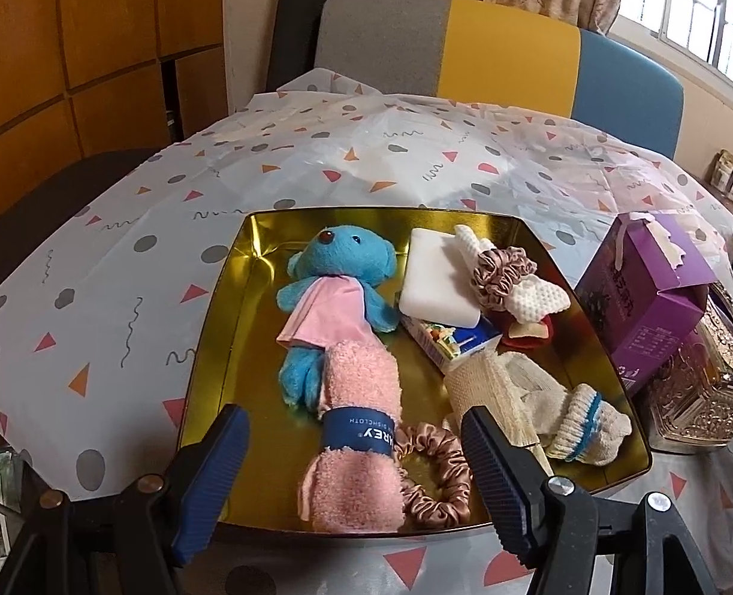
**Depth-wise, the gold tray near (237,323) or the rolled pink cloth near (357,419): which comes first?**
Going with the rolled pink cloth.

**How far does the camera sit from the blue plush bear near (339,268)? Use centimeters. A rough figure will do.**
About 26 cm from the camera.

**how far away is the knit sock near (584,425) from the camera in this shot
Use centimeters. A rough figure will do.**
18 cm or so.

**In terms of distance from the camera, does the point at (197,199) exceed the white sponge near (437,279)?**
Yes

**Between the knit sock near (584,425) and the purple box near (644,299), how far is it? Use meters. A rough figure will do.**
The distance is about 0.09 m.

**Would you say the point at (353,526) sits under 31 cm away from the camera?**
Yes

